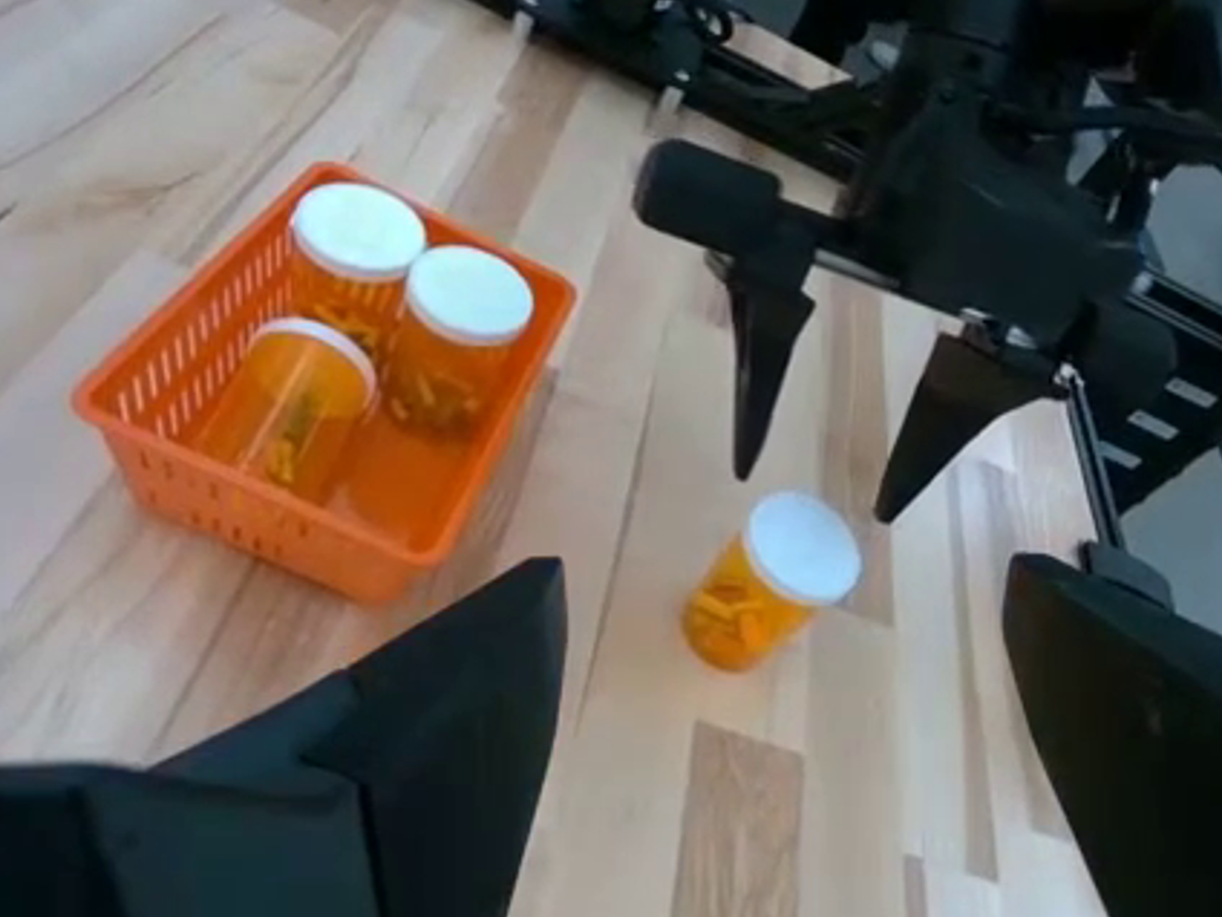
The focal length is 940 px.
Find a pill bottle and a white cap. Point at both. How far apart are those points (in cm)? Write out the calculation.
Pill bottle: pixel (791, 566), depth ~ 32.6 cm
White cap: pixel (468, 298), depth ~ 33.6 cm
Difference across the image ~ 14.9 cm
Depth difference = 33.6 - 32.6 = 1.0 cm
Total distance = sqrt(difference across the image**2 + depth difference**2) = sqrt(14.9**2 + 1.0**2) = 14.9 cm
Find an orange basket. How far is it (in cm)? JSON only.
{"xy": [148, 393], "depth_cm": 28.9}
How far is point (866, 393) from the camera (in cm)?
52.8
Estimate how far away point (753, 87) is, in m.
0.656
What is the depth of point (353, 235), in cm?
32.9
